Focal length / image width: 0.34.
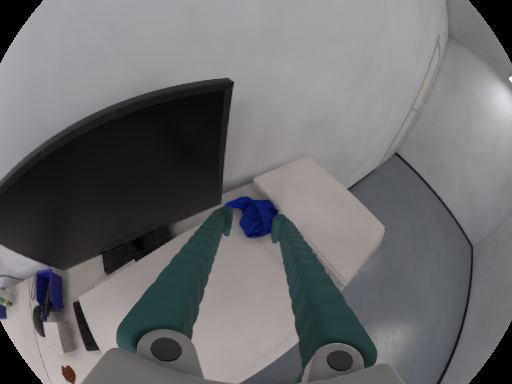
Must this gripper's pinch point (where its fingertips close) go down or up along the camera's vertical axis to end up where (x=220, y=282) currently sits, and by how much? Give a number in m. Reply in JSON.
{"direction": "down", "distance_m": 0.136}

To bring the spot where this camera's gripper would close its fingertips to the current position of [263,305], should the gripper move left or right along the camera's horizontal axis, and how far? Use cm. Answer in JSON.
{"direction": "right", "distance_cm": 2.2}

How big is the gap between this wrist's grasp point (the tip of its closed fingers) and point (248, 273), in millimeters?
137

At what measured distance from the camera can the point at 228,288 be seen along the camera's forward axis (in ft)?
1.053

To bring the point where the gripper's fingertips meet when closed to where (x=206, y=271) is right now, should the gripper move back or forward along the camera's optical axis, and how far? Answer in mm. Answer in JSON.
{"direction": "back", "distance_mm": 185}

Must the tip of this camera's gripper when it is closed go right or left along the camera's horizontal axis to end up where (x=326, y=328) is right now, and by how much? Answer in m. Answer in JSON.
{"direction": "right", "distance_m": 0.036}

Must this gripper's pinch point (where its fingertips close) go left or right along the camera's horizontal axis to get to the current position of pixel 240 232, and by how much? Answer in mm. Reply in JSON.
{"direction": "left", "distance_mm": 33}

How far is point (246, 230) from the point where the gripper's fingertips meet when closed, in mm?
119

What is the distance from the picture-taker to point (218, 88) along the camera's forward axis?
166mm

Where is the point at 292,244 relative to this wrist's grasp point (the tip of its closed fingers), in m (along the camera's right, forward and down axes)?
(0.044, -0.129, -0.002)

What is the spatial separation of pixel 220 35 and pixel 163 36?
96mm

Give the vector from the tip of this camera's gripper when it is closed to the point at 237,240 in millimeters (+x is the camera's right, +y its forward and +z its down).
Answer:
(-39, 111, 62)

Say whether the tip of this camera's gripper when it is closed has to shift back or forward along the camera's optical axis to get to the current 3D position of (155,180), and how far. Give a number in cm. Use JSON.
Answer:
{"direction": "back", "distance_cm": 6.9}

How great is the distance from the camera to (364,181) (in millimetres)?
1807

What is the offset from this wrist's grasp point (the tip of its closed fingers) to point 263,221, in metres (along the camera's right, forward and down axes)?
(0.025, 0.117, 0.016)

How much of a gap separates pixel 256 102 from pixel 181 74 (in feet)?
0.595

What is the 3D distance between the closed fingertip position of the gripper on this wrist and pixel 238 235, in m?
0.137

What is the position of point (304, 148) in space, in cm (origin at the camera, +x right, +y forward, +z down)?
(17.8, 60.5, -16.0)

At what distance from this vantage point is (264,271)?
365mm

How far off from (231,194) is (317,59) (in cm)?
45.3
